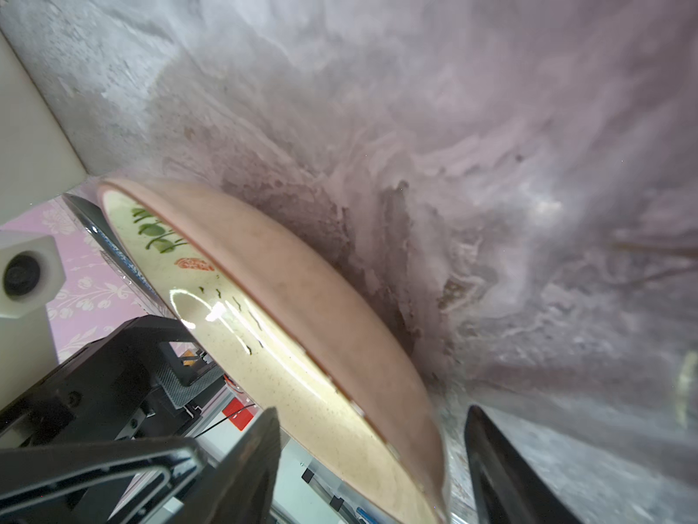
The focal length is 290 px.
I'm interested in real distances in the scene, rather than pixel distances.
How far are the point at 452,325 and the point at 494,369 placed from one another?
0.017m

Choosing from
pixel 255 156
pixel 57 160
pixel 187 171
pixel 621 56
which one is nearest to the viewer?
pixel 621 56

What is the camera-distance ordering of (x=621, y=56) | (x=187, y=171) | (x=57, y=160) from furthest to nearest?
(x=57, y=160)
(x=187, y=171)
(x=621, y=56)

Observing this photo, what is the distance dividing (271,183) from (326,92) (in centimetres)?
4.2

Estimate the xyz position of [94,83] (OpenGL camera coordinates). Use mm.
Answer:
(-116, 77, -143)

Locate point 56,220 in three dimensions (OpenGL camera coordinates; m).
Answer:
(-0.573, 0.077, -0.623)

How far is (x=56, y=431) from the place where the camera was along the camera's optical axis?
167 mm

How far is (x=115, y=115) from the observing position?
15.0cm

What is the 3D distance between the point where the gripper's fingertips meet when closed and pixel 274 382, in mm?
124

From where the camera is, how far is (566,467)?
0.294ft

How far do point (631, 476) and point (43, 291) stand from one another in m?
0.250

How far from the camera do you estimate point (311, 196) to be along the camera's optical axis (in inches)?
3.51

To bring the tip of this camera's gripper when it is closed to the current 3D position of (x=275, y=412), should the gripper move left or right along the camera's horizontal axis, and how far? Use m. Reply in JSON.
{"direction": "left", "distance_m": 0.029}

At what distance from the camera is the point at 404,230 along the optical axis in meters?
0.073

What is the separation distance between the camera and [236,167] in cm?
10.7

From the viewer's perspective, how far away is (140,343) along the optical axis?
21.1 centimetres

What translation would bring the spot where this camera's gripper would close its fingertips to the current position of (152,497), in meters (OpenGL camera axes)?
(-0.089, -0.045, -0.038)

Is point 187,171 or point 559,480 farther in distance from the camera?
point 187,171

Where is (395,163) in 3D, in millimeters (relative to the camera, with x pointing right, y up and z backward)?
(10, 20, -63)

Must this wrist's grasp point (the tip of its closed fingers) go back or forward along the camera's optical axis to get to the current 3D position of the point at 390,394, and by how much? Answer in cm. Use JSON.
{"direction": "back", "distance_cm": 2.4}

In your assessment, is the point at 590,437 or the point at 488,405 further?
the point at 488,405

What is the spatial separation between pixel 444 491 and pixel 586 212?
74 millimetres

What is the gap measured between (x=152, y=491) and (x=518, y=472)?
146 millimetres

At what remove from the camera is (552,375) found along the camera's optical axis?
0.071 meters

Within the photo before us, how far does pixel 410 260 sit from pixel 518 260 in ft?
0.090

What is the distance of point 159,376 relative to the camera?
0.216 m
